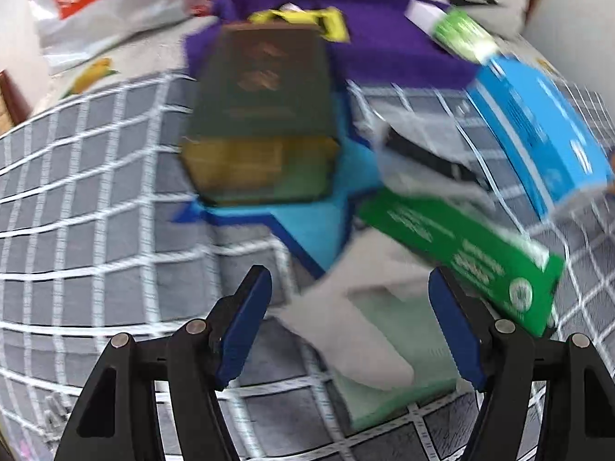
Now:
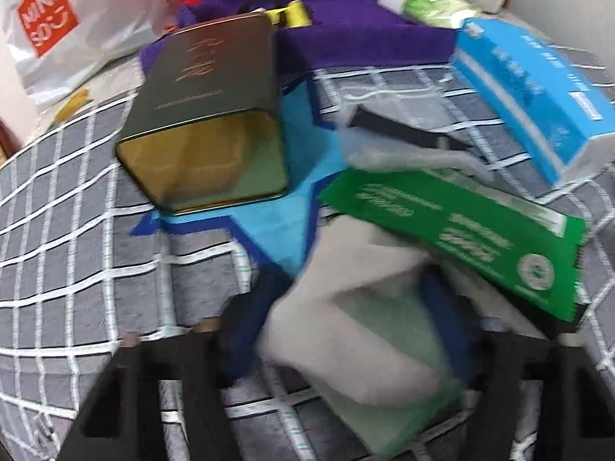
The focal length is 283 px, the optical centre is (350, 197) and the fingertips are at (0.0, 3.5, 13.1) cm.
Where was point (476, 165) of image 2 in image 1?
[483, 197]
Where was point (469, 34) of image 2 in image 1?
[490, 72]
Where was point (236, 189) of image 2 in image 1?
[278, 190]
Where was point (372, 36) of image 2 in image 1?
[405, 61]
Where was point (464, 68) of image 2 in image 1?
[479, 99]
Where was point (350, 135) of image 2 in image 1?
[384, 157]
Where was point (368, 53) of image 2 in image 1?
[398, 75]
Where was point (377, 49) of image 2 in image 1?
[407, 73]
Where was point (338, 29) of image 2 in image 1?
[376, 50]
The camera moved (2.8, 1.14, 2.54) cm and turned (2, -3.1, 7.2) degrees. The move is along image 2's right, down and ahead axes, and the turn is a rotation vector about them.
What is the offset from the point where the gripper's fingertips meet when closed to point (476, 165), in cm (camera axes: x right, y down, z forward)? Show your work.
In image 1: (483, 197)
Lens distortion: too large to triangulate
Depth ≈ 13.6 cm
Right of the camera ≈ 6.5 cm
Down from the camera ≈ -1.7 cm
Offset = (right, down, depth) - fingertips = (6.5, -1.7, 13.6) - (0.0, 3.5, 13.1) = (6.5, -5.2, 0.5) cm
Between the fingers? no
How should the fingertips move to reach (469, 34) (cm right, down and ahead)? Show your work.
In image 1: (490, 72)
Lens distortion: too large to triangulate
Depth ≈ 19.9 cm
Right of the camera ≈ 10.3 cm
Down from the camera ≈ -14.1 cm
Offset = (right, down, depth) - fingertips = (10.3, -14.1, 19.9) - (0.0, 3.5, 13.1) = (10.3, -17.6, 6.8) cm
Between the fingers? no
